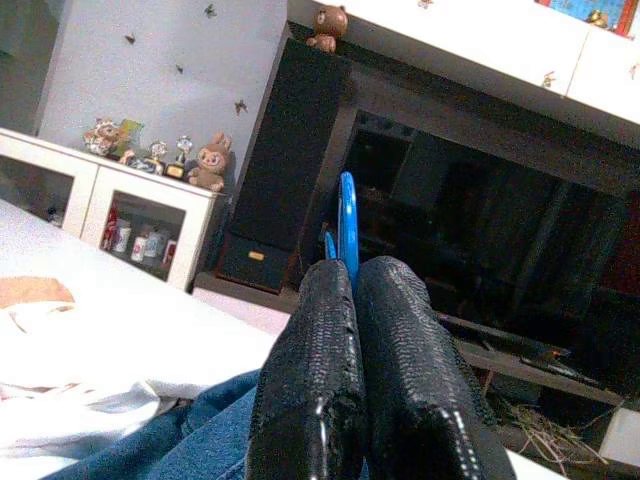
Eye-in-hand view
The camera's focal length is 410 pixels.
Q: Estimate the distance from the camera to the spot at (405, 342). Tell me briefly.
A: That's 0.06 m.
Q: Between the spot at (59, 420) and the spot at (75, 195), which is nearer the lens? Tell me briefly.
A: The spot at (59, 420), I think.
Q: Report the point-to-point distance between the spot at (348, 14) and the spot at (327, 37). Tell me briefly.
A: I'd say 0.11 m.
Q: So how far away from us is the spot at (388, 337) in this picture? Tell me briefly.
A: The depth is 0.07 m.
